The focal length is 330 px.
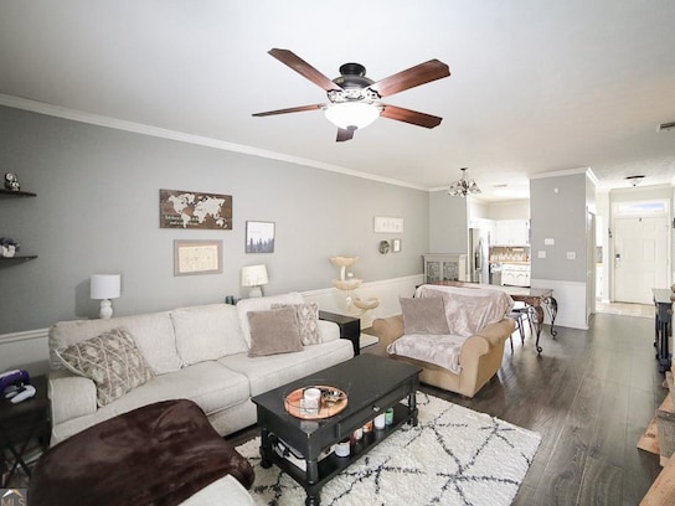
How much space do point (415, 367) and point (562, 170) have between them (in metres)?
4.66

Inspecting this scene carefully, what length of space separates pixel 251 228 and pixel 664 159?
19.1 ft

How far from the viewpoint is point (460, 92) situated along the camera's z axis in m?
2.50

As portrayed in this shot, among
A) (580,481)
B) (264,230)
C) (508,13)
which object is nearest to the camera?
(508,13)

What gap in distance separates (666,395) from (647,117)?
2.64 m

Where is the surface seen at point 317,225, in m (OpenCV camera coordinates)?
(-0.30, -0.42, 4.85)

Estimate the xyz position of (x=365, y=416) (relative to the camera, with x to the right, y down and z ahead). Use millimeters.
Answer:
(185, 1065, 2121)

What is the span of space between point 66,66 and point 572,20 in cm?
307

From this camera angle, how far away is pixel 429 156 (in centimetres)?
449

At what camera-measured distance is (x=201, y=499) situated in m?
1.33

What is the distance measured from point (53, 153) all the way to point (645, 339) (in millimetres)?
7525

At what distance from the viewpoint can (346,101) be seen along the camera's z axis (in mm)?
1709

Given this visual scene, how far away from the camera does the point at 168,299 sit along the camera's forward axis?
3.44 m

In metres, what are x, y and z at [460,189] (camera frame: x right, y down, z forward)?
(1.87, -0.96, 4.85)

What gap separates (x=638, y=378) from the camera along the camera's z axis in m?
3.39

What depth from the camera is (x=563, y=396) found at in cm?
306

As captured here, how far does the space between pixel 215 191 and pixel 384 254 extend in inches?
130

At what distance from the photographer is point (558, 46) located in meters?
1.91

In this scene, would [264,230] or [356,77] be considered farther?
[264,230]

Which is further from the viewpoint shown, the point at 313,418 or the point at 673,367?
the point at 673,367

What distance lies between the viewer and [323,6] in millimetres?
1620

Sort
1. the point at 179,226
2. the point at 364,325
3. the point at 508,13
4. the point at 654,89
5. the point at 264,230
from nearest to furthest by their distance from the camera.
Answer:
the point at 508,13
the point at 654,89
the point at 179,226
the point at 264,230
the point at 364,325

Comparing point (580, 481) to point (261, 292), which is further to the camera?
point (261, 292)
